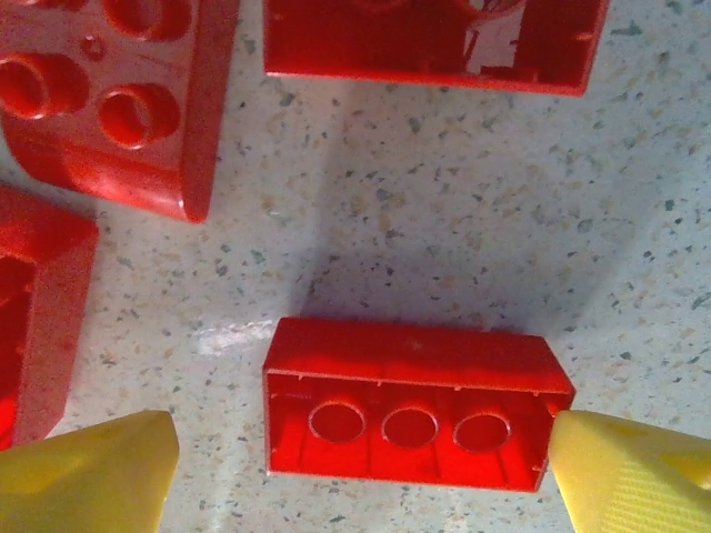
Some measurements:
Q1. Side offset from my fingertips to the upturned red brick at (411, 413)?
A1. right: 1.1 centimetres

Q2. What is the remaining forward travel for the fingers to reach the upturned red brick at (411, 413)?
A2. 0.7 centimetres

